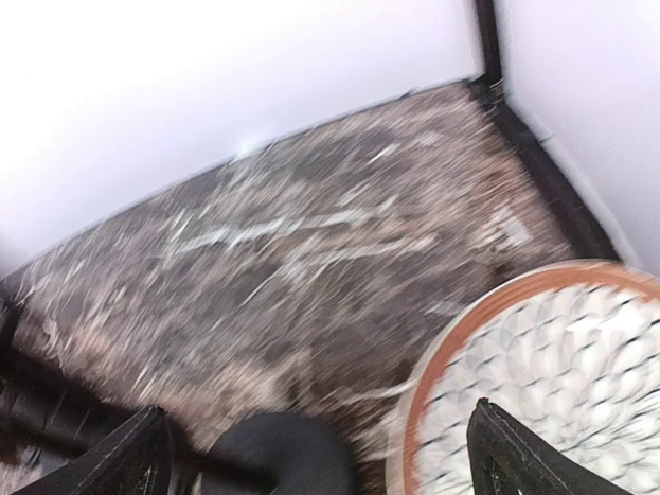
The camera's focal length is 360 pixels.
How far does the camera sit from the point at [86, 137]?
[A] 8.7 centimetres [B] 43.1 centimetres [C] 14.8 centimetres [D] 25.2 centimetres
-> B
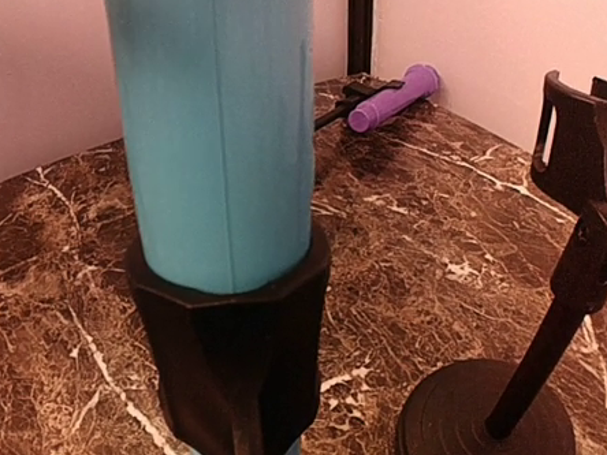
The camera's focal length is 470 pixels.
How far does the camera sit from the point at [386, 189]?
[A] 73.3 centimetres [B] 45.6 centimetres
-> B
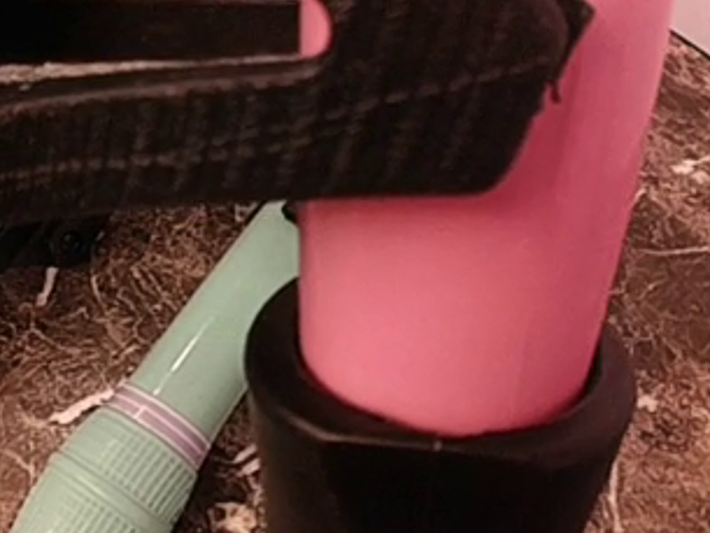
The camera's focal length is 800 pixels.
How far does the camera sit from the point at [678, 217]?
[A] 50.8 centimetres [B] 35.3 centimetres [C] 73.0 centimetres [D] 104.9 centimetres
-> B
